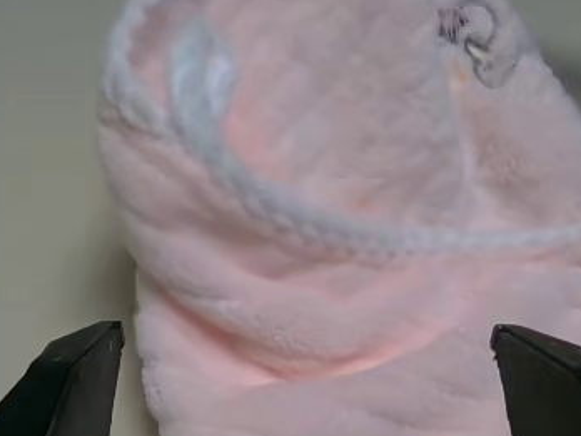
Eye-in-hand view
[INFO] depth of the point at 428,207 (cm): 24.4
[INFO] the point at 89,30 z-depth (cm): 41.3
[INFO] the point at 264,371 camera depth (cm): 19.1
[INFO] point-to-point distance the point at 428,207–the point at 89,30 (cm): 26.8
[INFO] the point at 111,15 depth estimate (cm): 43.6
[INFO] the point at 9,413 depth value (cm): 8.3
